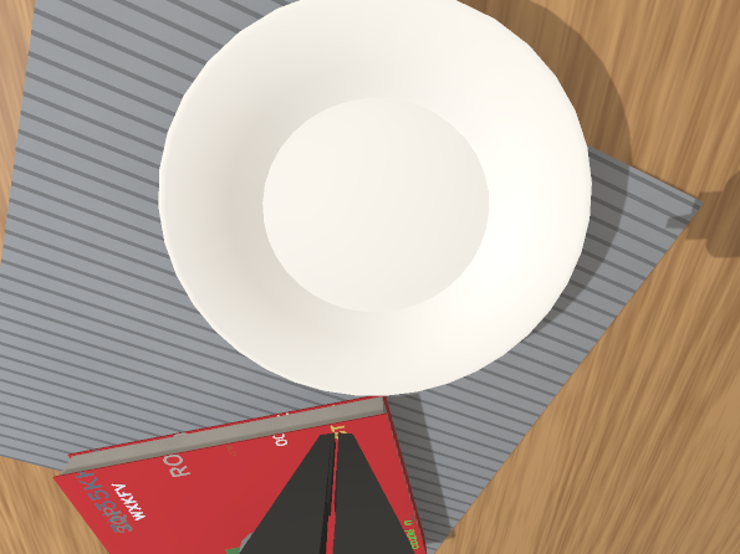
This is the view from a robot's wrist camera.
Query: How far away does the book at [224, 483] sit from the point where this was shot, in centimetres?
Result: 30.7 cm
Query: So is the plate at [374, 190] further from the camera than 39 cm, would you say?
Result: no
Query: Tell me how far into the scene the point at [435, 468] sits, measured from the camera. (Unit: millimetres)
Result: 330 mm
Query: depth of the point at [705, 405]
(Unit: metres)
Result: 0.311 m
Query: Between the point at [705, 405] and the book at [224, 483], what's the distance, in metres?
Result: 0.304 m
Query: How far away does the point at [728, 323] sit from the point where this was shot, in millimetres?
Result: 282 mm
